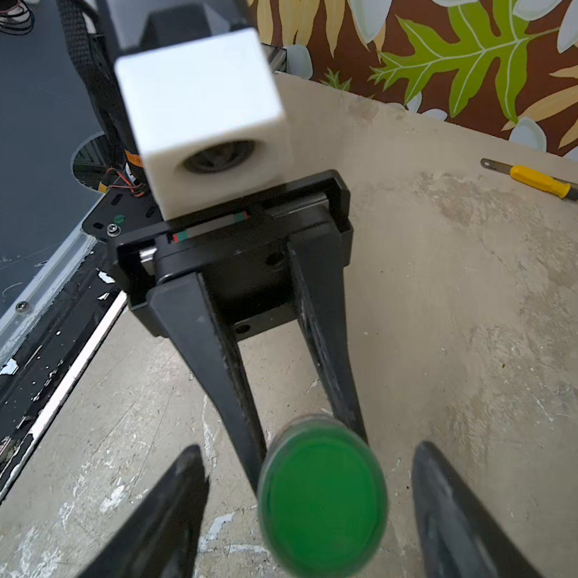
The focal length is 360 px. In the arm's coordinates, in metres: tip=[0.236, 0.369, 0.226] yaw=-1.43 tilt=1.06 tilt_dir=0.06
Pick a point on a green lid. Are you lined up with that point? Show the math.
Green lid: at (321, 478)
Spot straight below the gripper: (309, 464)
Offset right in the picture ≈ 0.003 m
Offset up in the picture ≈ -0.003 m
Picture right, in the arm's axes = (cos(yaw), sin(yaw)) = (cos(-1.43), sin(-1.43)) = (0.140, -0.990)
Picture up, in the arm's axes = (-sin(yaw), cos(yaw)) = (0.990, 0.140)
Move = offset right × picture right + offset up × picture up = 0.003 × (0.140, -0.990) + (-0.003) × (0.990, 0.140) = (-0.003, -0.003) m
Goal = tip + move = (0.236, 0.369) + (-0.003, -0.003) = (0.233, 0.366) m
Distance to move = √((-0.003)² + (-0.003)²) = 0.004 m
Lined up (within 0.02 m)? 0.004 < 0.02, so yes
